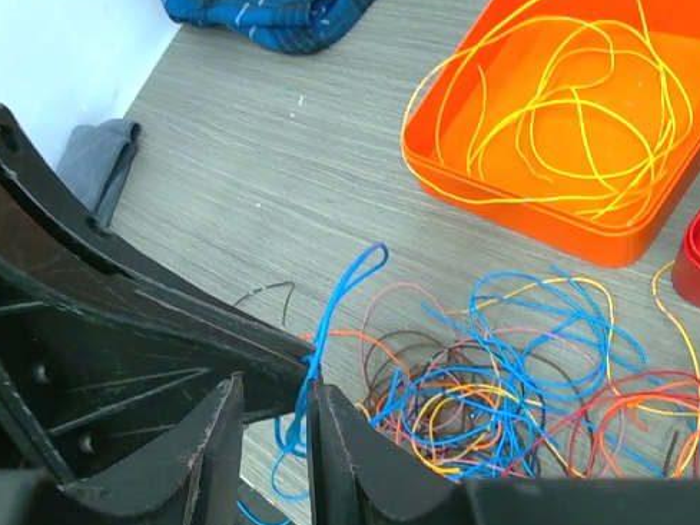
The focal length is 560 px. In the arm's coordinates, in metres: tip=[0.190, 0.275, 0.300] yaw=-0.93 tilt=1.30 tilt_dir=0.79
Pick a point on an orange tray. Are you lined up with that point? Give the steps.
Orange tray: at (694, 22)
Where the gripper would land, going straight down: (476, 495)
Error right in the picture: about 0.190 m
Error up in the picture: about 0.309 m
Picture right, in the arm's axes = (cos(yaw), sin(yaw)) = (cos(-0.93), sin(-0.93)) = (0.598, -0.802)
Picture up, in the arm's axes = (-sin(yaw), cos(yaw)) = (0.802, 0.598)
Move = error right * picture right + error up * picture up = 0.190 * (0.598, -0.802) + 0.309 * (0.802, 0.598) = (0.361, 0.032) m
Goal = tip + move = (0.190, 0.275) + (0.361, 0.032) = (0.551, 0.307) m
Distance to move = sqrt(0.361^2 + 0.032^2) = 0.362 m
Lined up (within 0.02 m)? 0.362 >= 0.02, so no
